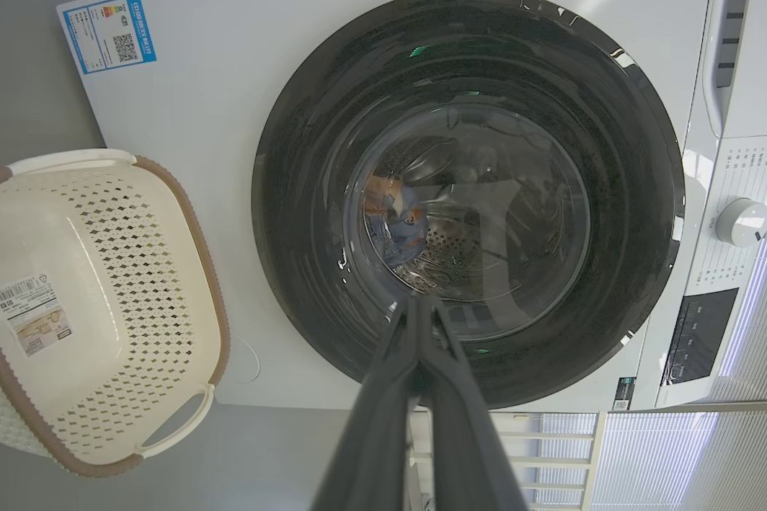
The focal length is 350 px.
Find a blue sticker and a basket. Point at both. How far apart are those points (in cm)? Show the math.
Blue sticker: at (107, 23), depth ≈ 36.1 cm
Basket: at (98, 324), depth ≈ 41.1 cm
Offset across the image ≈ 34.4 cm
Depth offset = 41.1 - 36.1 = 5.0 cm
Straight-line distance = √(offset across the image² + depth offset²) = √(34.4² + 5.0²) = 34.8 cm
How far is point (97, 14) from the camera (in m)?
0.359
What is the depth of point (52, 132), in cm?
37.0
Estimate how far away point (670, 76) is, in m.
0.317
